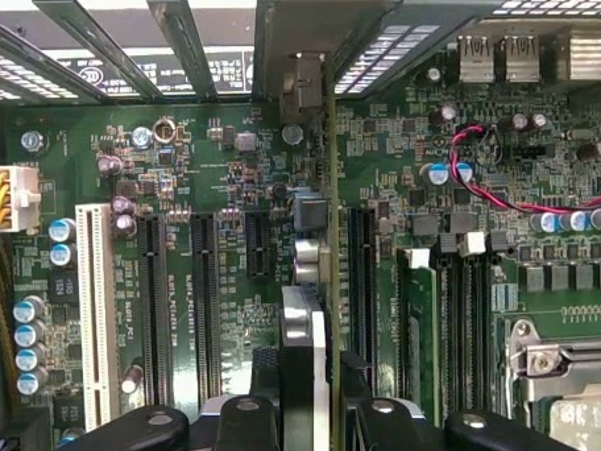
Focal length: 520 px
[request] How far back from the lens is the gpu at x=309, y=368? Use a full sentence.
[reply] In camera coordinates, the gpu at x=309, y=368 has a depth of 13.1 cm.
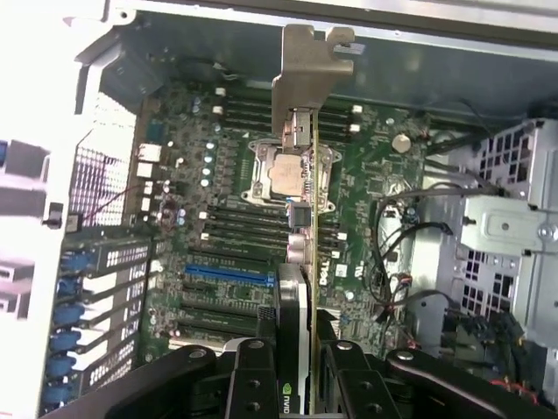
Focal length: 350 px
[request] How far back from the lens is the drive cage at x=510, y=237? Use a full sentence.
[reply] In camera coordinates, the drive cage at x=510, y=237 has a depth of 29.2 cm.
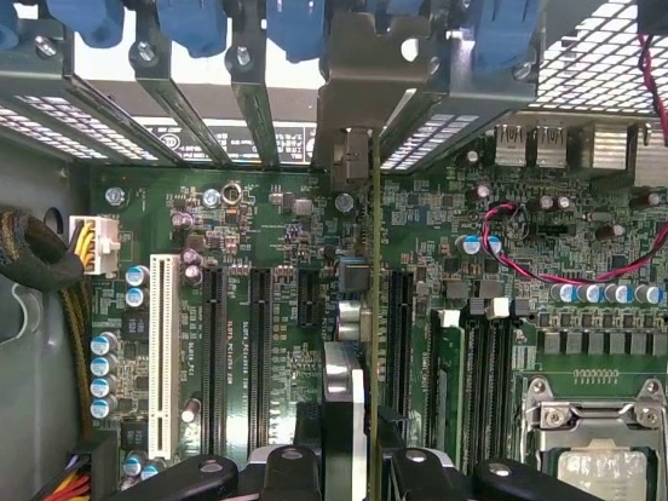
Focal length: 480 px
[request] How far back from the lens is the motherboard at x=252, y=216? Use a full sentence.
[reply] In camera coordinates, the motherboard at x=252, y=216 has a depth of 21.1 cm.
